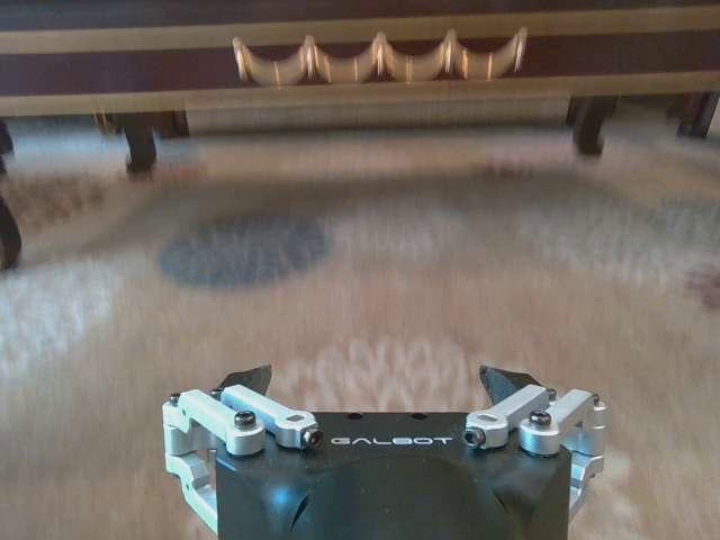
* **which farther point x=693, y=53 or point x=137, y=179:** point x=137, y=179
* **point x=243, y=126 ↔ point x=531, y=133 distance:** 124.6 cm
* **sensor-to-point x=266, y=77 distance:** 70.6 cm
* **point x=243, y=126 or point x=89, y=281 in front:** point x=89, y=281
